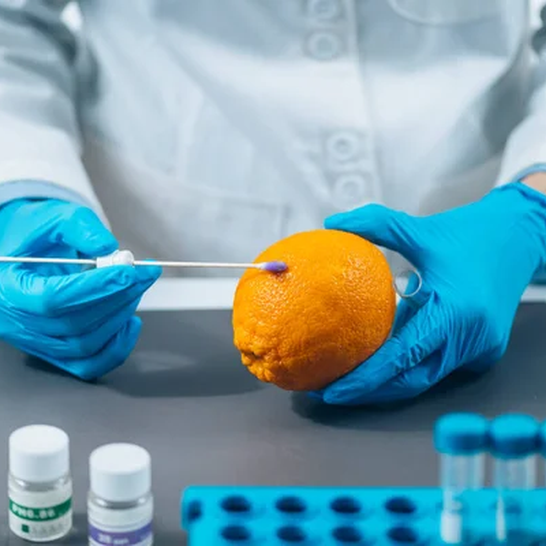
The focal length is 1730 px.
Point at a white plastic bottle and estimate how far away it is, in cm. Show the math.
Pixel: (40, 483)
Edge pixels: (37, 425), (41, 541)
Size in the image = √((41 − 37)² + (541 − 425)²) = 116 px
True size ≈ 5.0 cm
Distance = focal length × true size ÷ size in the image = 1730 × 5.0 ÷ 116 = 74.6 cm
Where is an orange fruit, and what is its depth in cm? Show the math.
Pixel: (313, 309)
Edge pixels: (247, 367), (381, 251)
Size in the image = √((381 − 247)² + (367 − 251)²) = 177 px
True size ≈ 8.5 cm
Distance = focal length × true size ÷ size in the image = 1730 × 8.5 ÷ 177 = 83.1 cm
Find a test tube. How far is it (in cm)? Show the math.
Pixel: (513, 474)
Edge pixels: (512, 543), (515, 414)
Size in the image = √((515 − 512)² + (543 − 414)²) = 129 px
True size ≈ 5.0 cm
Distance = focal length × true size ÷ size in the image = 1730 × 5.0 ÷ 129 = 67.1 cm
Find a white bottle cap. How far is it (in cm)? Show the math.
Pixel: (120, 472)
Edge pixels: (89, 471), (150, 474)
Size in the image = √((150 − 89)² + (474 − 471)²) = 61 px
True size ≈ 2.5 cm
Distance = focal length × true size ÷ size in the image = 1730 × 2.5 ÷ 61 = 70.9 cm
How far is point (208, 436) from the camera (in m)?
0.84
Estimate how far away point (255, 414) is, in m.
0.86
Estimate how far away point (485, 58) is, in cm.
110.9
